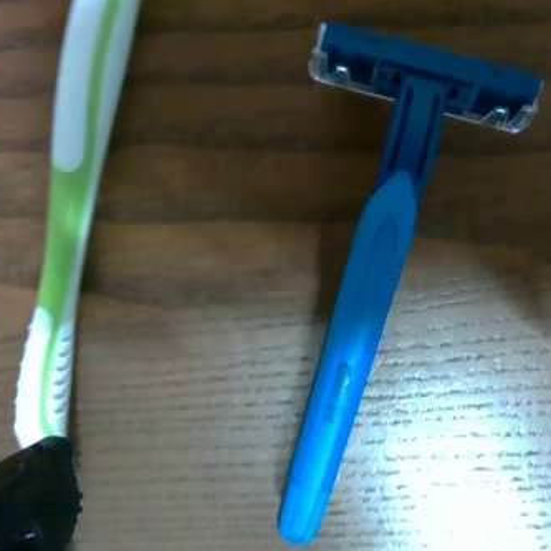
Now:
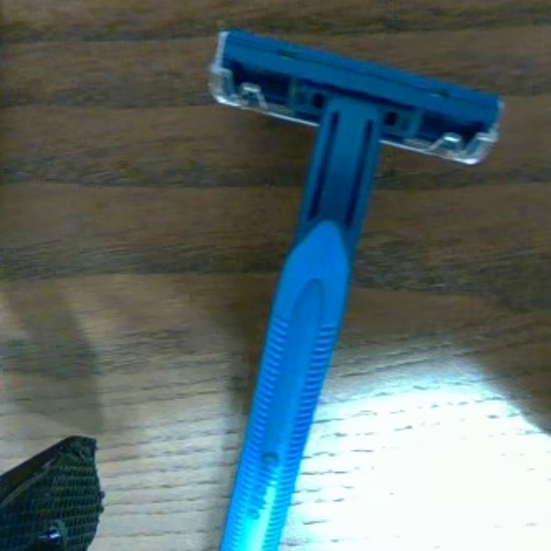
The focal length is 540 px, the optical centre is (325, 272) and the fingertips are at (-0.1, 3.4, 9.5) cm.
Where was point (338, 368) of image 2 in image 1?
[398, 305]
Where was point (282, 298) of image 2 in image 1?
[362, 233]
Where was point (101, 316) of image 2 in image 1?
[206, 257]
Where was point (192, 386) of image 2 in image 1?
[276, 318]
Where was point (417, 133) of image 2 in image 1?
[473, 106]
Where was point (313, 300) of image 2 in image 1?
[388, 234]
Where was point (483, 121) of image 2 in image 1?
[528, 95]
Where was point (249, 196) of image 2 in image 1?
[331, 158]
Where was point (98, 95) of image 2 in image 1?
[216, 75]
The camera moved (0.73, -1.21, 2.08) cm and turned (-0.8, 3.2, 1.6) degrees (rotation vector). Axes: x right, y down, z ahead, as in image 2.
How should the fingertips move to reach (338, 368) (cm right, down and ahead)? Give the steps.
Match in image 1: (398, 305)
Lens distortion: small
Without the rotation = (398, 305) rotated by (0.8, -3.2, -1.6) degrees = (368, 296)
Parallax in y = 296 − 368 = -72 px
Pixels from centre = 296 − 272 = 24 px
Depth = (focal length × move down − pixels from centre × move ahead) ÷ parallax = (540 × (-1.21) − 24 × 2.08) ÷ (-72) = (-653.4 − 49.92) ÷ (-72) = -703.32 ÷ (-72) = 9.8 cm
Right of the camera = (x − centre x) × depth ÷ focal length = (338 − 325) × 9.8 ÷ 540 = 0.2 cm
Down from the camera = (y − centre y) × depth ÷ focal length = (368 − 272) × 9.8 ÷ 540 = 1.7 cm
From the fingertips = (right, down, depth) − fingertips = (0.2, 1.7, 9.8) − (-0.1, 3.4, 9.5) = (0.3, -1.7, 0.3) cm
Between the fingers? maybe
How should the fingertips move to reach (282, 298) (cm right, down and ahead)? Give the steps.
Match in image 1: (362, 233)
Lens distortion: small
Without the rotation = (362, 233) rotated by (0.8, -3.2, -1.6) degrees = (331, 225)
Parallax in y = 225 − 298 = -73 px
Pixels from centre = 225 − 272 = -47 px
Depth = (focal length × move down − pixels from centre × move ahead) ÷ parallax = (540 × (-1.21) − (-47) × 2.08) ÷ (-73) = (-653.4 − (-97.76)) ÷ (-73) = -555.64 ÷ (-73) = 7.6 cm
Right of the camera = (x − centre x) × depth ÷ focal length = (282 − 325) × 7.6 ÷ 540 = -0.6 cm
Down from the camera = (y − centre y) × depth ÷ focal length = (298 − 272) × 7.6 ÷ 540 = 0.4 cm
From the fingertips = (right, down, depth) − fingertips = (-0.6, 0.4, 7.6) − (-0.1, 3.4, 9.5) = (-0.5, -3.0, -1.9) cm
Between the fingers? no
